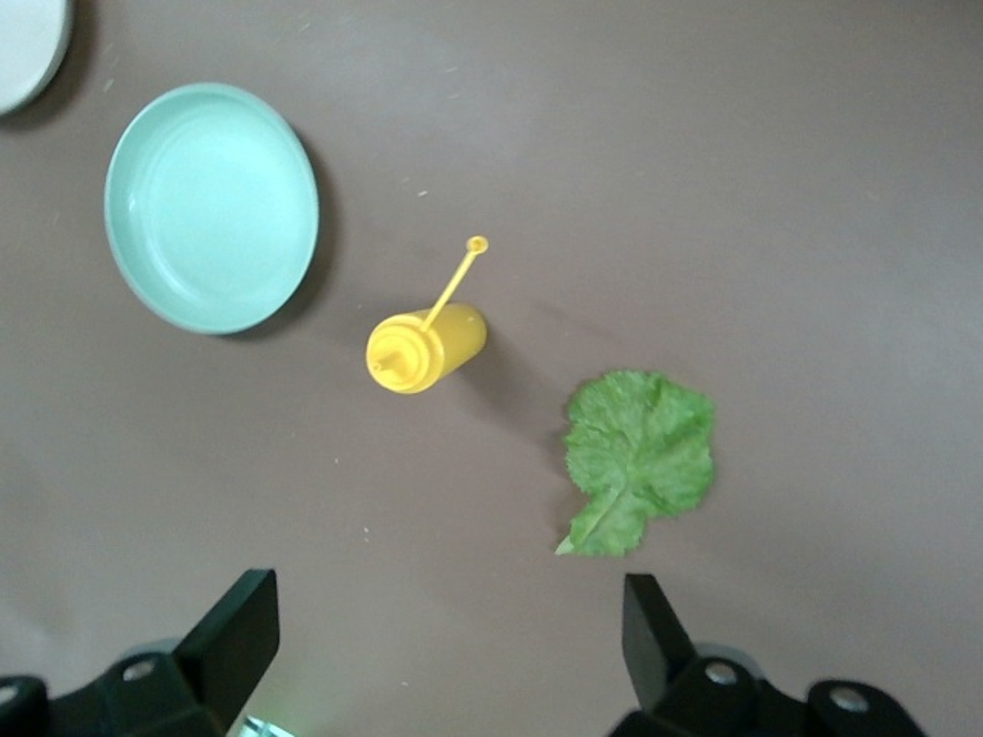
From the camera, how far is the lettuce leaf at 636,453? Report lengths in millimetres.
The depth is 460 mm.
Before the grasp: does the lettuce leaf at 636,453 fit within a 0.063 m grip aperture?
no
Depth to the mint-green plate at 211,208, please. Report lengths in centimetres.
Depth: 50.8 cm.
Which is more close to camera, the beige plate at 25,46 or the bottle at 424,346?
The bottle is closer.
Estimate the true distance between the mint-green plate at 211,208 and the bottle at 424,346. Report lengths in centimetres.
Around 29.7 cm, point to point.
